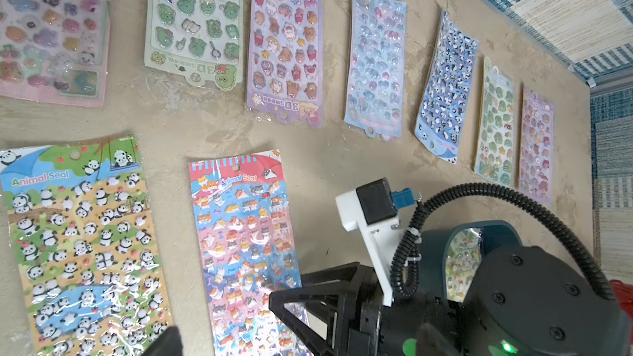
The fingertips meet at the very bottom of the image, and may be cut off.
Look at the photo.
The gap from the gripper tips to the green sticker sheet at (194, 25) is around 0.303m.
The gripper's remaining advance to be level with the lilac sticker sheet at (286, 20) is 0.332m.
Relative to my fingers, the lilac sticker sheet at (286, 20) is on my left.
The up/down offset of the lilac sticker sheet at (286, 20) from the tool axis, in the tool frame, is 0.073m up.
